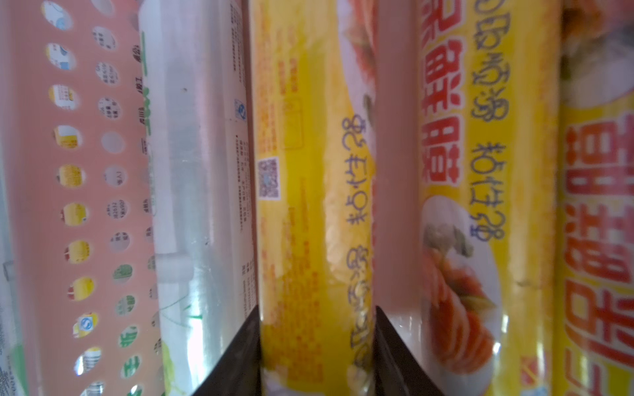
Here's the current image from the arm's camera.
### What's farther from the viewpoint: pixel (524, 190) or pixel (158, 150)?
pixel (158, 150)

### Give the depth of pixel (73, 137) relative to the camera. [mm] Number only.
94

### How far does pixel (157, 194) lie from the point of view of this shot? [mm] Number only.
104

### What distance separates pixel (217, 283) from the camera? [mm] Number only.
105

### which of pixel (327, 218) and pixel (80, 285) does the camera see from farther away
pixel (80, 285)

